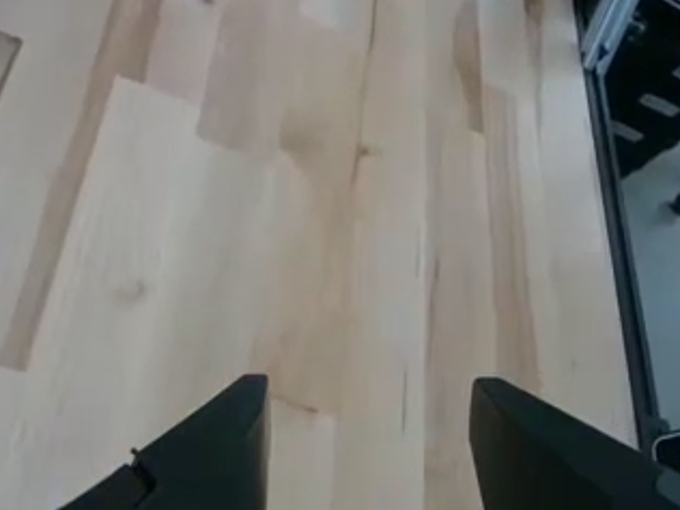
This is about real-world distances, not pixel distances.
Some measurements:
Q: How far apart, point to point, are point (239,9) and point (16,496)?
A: Best guess: 279 mm.
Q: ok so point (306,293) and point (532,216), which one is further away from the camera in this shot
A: Point (532,216) is farther.
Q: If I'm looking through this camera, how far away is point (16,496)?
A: Its depth is about 234 mm.
